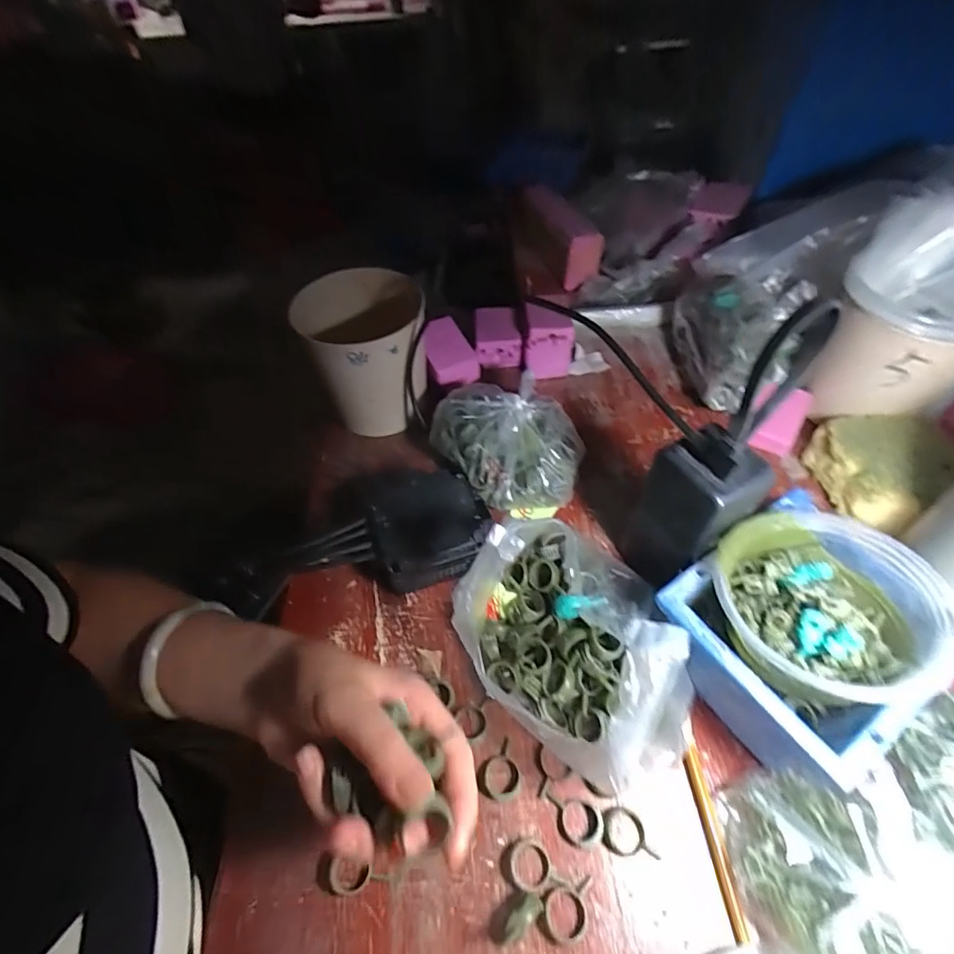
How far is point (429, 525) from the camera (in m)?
0.363
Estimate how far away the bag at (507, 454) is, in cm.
43.3
